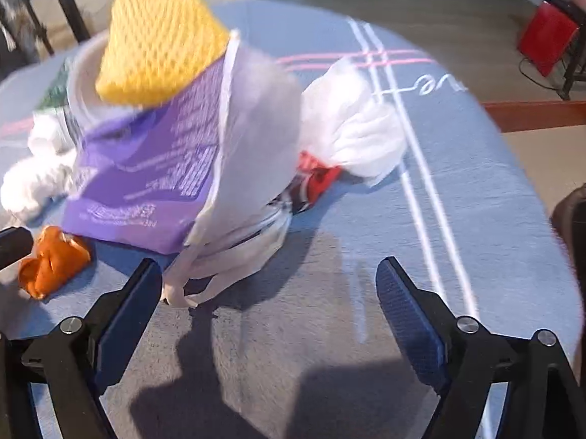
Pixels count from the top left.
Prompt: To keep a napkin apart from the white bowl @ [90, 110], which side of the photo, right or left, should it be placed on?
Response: right

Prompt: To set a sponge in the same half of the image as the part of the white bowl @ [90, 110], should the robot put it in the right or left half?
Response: left

